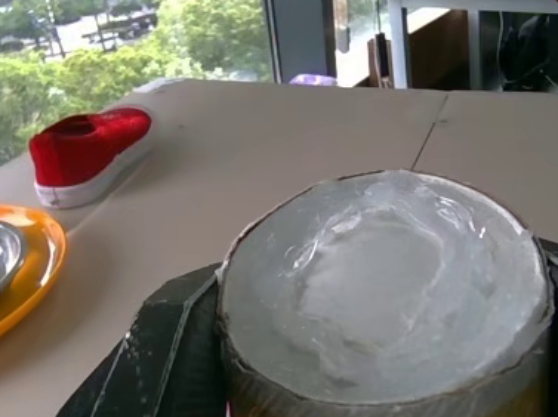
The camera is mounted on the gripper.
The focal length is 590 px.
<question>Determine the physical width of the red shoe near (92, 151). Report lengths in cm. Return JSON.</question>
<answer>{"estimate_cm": 8.8}</answer>
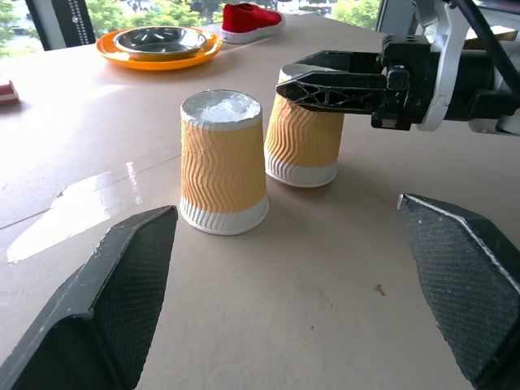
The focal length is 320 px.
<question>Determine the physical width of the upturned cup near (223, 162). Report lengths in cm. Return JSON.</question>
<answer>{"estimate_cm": 6.1}</answer>
